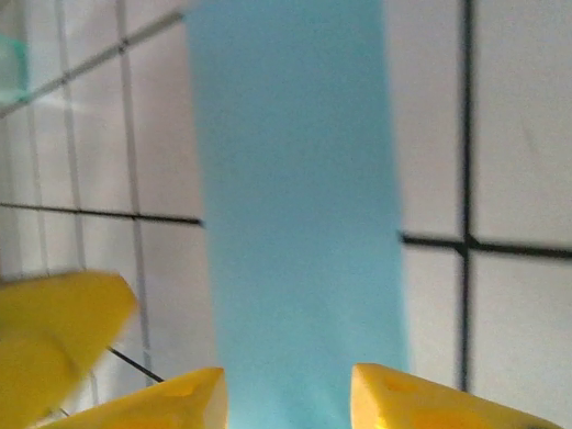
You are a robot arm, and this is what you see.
Q1. distance from camera to the surface at <413, 363>? Tell me briefly.
A1. Somewhere near 5.3 inches.

Q2. The surface at <209, 165> is how far from the camera? Tell me briefly.
A2. Maybe 8.0 inches.

Q3. Given 4 inches, is the surface at <340, 372> nearer the camera than that? Return a boolean.
A3. False

Q4. what depth is the surface at <547, 374> at
Tell me briefly.
A4. Roughly 4.3 inches from the viewpoint.

Q5. how far the surface at <209, 165> from the surface at <340, 372>
Tell me briefly.
A5. Roughly 4.3 inches in a straight line.

Q6. Quick one: depth of the surface at <269, 349>? Tell me briefly.
A6. 7.3 inches or so.

Q7. Need depth of the surface at <399, 332> from the camera. Answer in a sentence.
A7. I'd estimate 5.4 inches.

